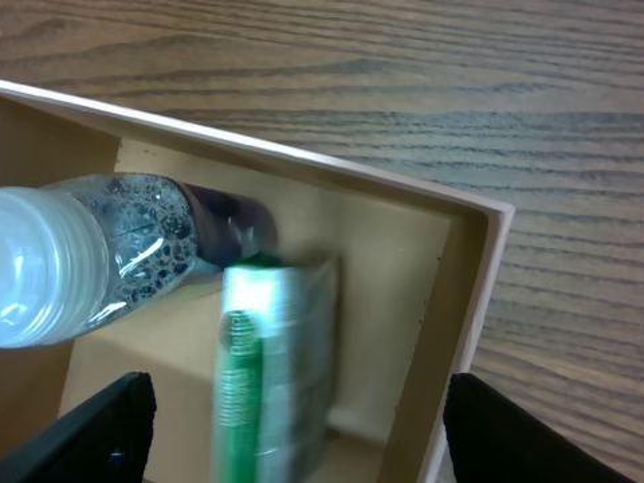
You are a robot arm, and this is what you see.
What's the depth of the spot at (479,311) in this frame? Give it in m. Answer in a sentence.
The spot at (479,311) has a depth from the camera of 0.107 m.

Depth reading at the spot at (112,59)? Give it in m. Answer in a sentence.
Looking through the camera, the spot at (112,59) is about 0.235 m away.

the camera and the spot at (181,425) more than 0.3 m apart?
No

What's the distance to the spot at (593,440) from the camera position? Give it in m. Answer in a sentence.
The depth of the spot at (593,440) is 0.201 m.

Given 0.3 m, is the spot at (61,381) nearer the camera than that?
Yes

Find out if the spot at (564,341) is farther than 0.16 m from the camera
Yes

Judge whether the spot at (607,448) lies more than 0.1 m away from the camera.
Yes

I need the actual distance from the spot at (479,311) to the spot at (61,381), not the on-screen one. Give it in m. Answer in a sentence.
Between the spot at (479,311) and the spot at (61,381), the distance is 0.240 m.

